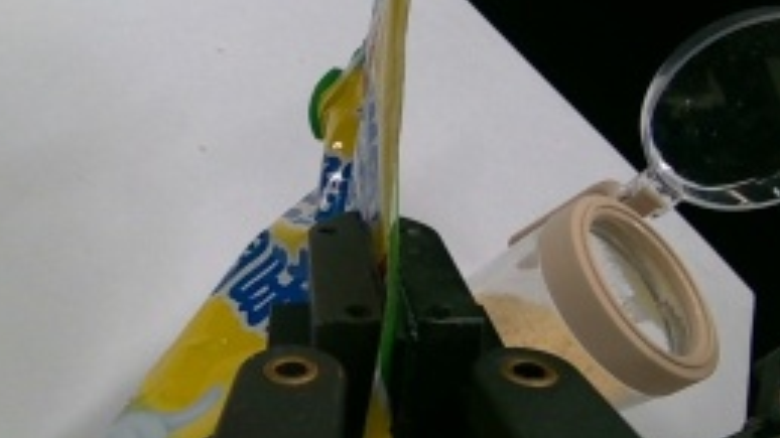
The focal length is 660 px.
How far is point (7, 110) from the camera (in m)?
0.247
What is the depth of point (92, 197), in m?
0.248
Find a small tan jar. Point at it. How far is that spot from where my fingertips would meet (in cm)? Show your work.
Where the fingertips would meet: pixel (361, 271), depth ~ 11.2 cm
Small tan jar: pixel (588, 297), depth ~ 22.6 cm
Ahead = object depth - fingertip depth = 22.6 - 11.2 = 11.4 cm
Right of the fingertips ~ 8.9 cm
Down from the fingertips ~ 1.1 cm
Straight-line distance = sqrt(ahead**2 + right**2 + down**2) = sqrt(11.4**2 + 8.9**2 + 1.1**2) = 14.5 cm
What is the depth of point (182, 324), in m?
0.240
